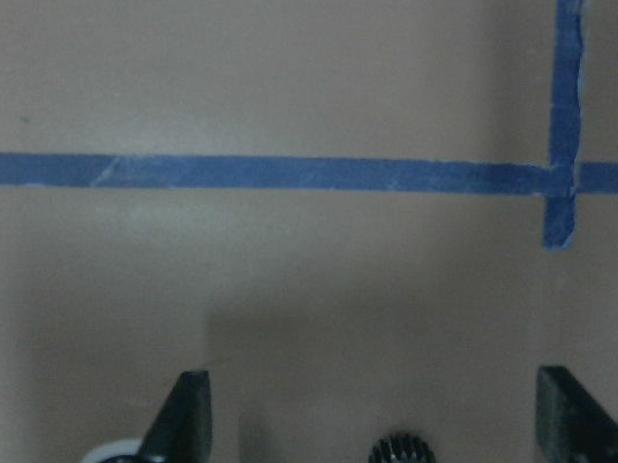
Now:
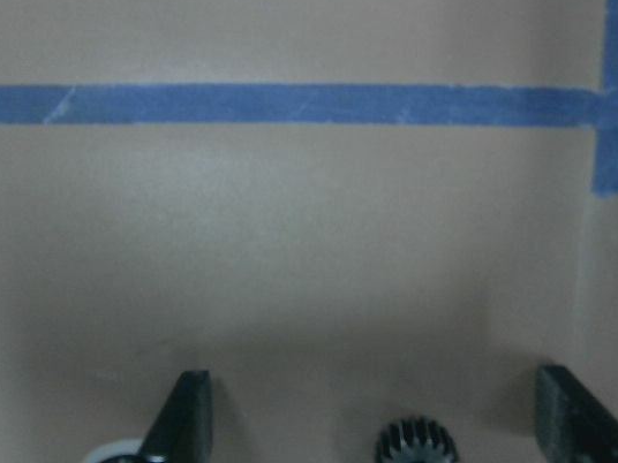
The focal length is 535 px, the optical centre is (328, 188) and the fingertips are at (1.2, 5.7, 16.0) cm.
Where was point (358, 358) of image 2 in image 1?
[353, 383]
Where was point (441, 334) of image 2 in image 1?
[422, 363]
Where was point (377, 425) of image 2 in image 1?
[370, 441]
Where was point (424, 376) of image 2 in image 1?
[409, 398]
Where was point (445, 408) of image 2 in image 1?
[427, 424]
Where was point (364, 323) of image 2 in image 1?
[359, 353]
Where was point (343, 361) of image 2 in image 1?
[340, 386]
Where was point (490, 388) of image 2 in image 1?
[464, 408]
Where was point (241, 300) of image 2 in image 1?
[254, 336]
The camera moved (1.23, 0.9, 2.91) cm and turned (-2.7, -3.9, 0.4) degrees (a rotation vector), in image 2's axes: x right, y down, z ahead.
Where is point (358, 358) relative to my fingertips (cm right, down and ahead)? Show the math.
In image 1: (353, 383)
Lens distortion: small
Without the rotation = (353, 383) rotated by (2.7, 3.9, -0.4) degrees = (390, 356)
Parallax in x = 390 - 358 = 32 px
Pixels from centre = 390 - 328 = 62 px
Depth = (focal length · move right - pixels from centre · move ahead) / parallax = (535 · 1.23 - 62 · 2.91) / 32 = (658.05 - 180.42) / 32 = 477.63 / 32 = 14.9 cm
Right of the camera = (x - centre x) · depth / focal length = (358 - 328) · 14.9 / 535 = 0.8 cm
Down from the camera = (y - centre y) · depth / focal length = (358 - 188) · 14.9 / 535 = 4.7 cm
From the fingertips = (right, down, depth) - fingertips = (0.8, 4.7, 14.9) - (1.2, 5.7, 16.0) = (-0.4, -1.0, -1.1) cm
Between the fingers? maybe
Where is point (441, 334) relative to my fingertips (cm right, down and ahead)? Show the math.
In image 1: (422, 363)
Lens distortion: small
Without the rotation = (422, 363) rotated by (2.7, 3.9, -0.4) degrees = (460, 337)
Parallax in x = 460 - 441 = 19 px
Pixels from centre = 460 - 328 = 132 px
Depth = (focal length · move right - pixels from centre · move ahead) / parallax = (535 · 1.23 - 132 · 2.91) / 19 = (658.05 - 384.12) / 19 = 273.93 / 19 = 14.4 cm
Right of the camera = (x - centre x) · depth / focal length = (441 - 328) · 14.4 / 535 = 3.0 cm
Down from the camera = (y - centre y) · depth / focal length = (334 - 188) · 14.4 / 535 = 3.9 cm
From the fingertips = (right, down, depth) - fingertips = (3.0, 3.9, 14.4) - (1.2, 5.7, 16.0) = (1.8, -1.8, -1.6) cm
Between the fingers? no
